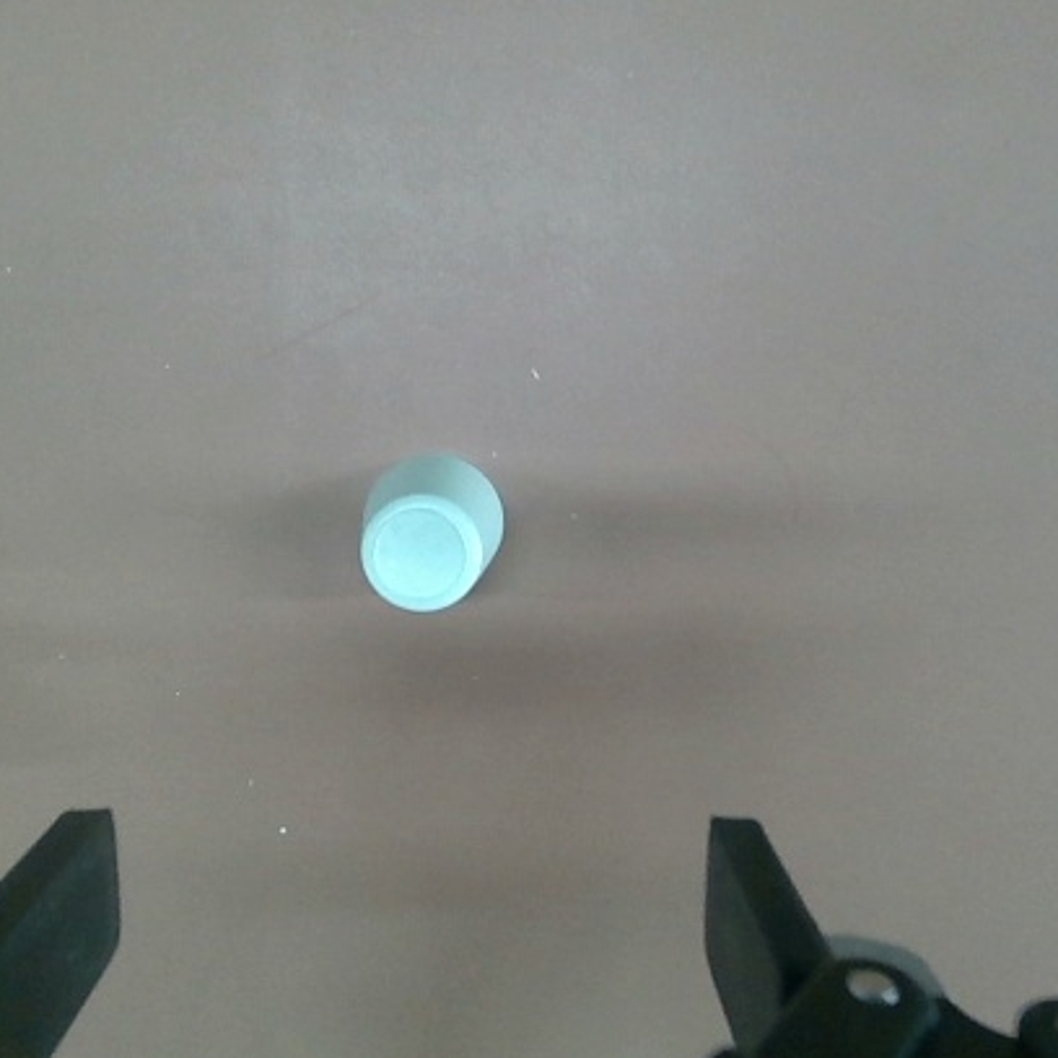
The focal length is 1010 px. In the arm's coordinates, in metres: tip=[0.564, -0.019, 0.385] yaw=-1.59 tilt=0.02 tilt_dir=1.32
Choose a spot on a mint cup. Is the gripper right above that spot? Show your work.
Mint cup: pixel (426, 532)
Spot straight below the gripper: (473, 531)
Offset right in the image: about -0.021 m
Offset up in the image: about 0.001 m
Image right, in the arm's axes = (cos(yaw), sin(yaw)) = (cos(-1.59), sin(-1.59)) = (-0.019, -1.000)
Image up, in the arm's axes = (-sin(yaw), cos(yaw)) = (1.000, -0.019)
Move = offset right * image right + offset up * image up = -0.021 * (-0.019, -1.000) + 0.001 * (1.000, -0.019) = (0.001, 0.021) m
Goal = tip + move = (0.564, -0.019) + (0.001, 0.021) = (0.565, 0.002) m
Distance to move = sqrt(0.001^2 + 0.021^2) = 0.021 m
Lined up (within 0.02 m)? 0.021 >= 0.02, so no
